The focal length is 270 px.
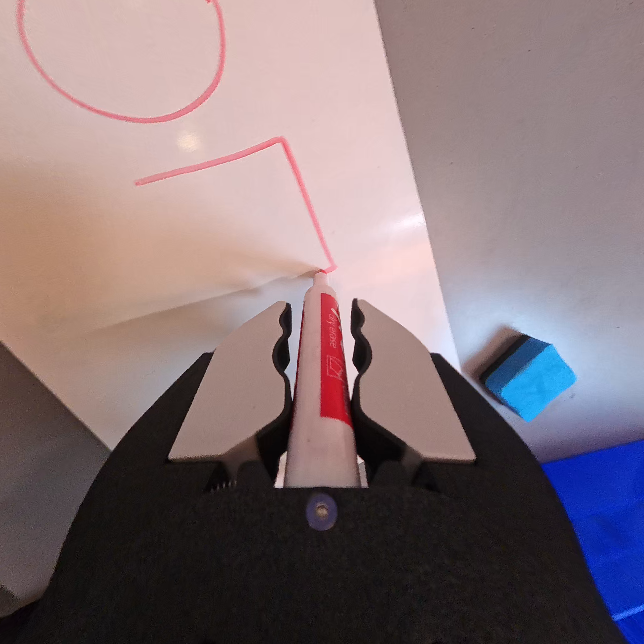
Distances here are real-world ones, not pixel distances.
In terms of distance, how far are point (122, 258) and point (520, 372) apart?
0.254 metres

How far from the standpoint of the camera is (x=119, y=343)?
0.148m

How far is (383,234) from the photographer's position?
15.8 cm

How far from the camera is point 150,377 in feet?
0.517

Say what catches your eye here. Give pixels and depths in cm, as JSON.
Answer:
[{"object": "blue eraser", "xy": [529, 378], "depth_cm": 19.2}, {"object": "red marker", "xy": [322, 366], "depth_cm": 8.5}]

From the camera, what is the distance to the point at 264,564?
43 mm

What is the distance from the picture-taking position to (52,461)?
0.163 metres

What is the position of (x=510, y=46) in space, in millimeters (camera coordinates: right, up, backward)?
(97, 143, -140)

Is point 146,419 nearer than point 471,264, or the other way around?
point 146,419

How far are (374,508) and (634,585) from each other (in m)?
0.247

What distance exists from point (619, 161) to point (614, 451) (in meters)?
0.271

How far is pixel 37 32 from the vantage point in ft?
0.341

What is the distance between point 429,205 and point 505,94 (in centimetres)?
6.7

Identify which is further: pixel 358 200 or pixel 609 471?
pixel 609 471

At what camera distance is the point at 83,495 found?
0.175 meters

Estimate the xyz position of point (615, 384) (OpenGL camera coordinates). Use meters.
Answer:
(0.268, -0.057, -0.247)

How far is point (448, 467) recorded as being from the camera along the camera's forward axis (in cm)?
6.0

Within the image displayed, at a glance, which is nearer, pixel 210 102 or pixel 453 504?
pixel 453 504
